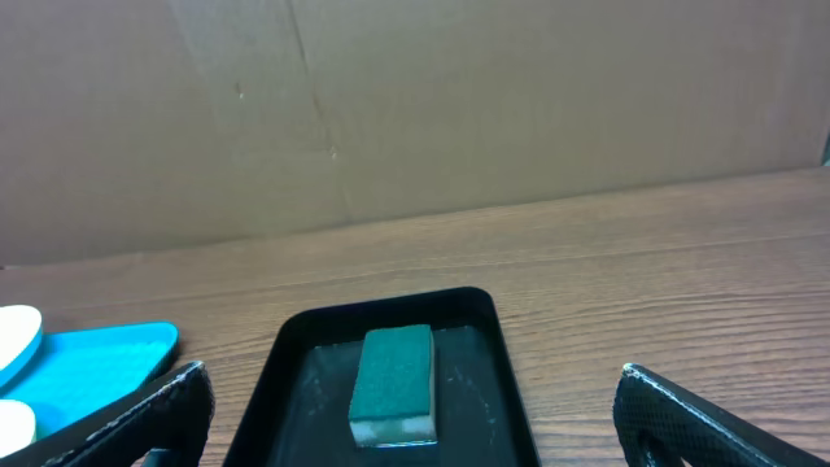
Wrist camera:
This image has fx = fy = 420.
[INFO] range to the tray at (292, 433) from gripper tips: 0.265m
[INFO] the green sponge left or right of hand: left
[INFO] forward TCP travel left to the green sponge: 0.144m
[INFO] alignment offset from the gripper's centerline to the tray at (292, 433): 0.090m to the left and 0.198m down
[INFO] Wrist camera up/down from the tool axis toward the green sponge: down
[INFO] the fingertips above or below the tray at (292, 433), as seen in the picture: above
